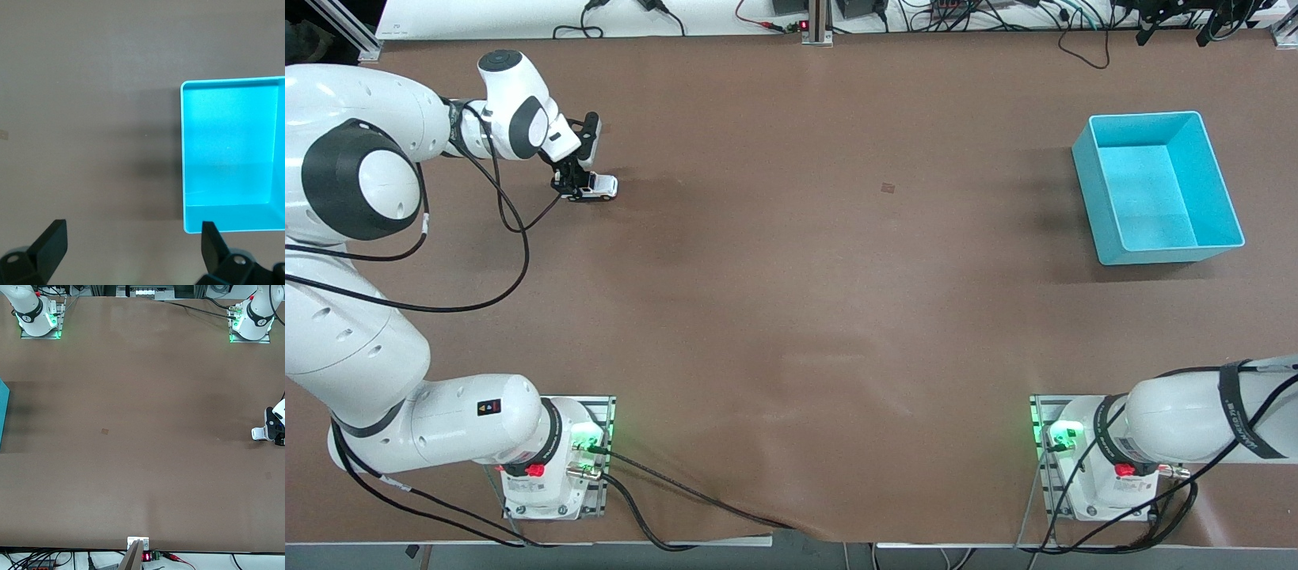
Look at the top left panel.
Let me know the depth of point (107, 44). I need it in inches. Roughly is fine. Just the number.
20

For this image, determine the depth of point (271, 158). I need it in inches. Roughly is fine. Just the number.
21

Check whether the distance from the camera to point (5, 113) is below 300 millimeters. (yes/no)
No

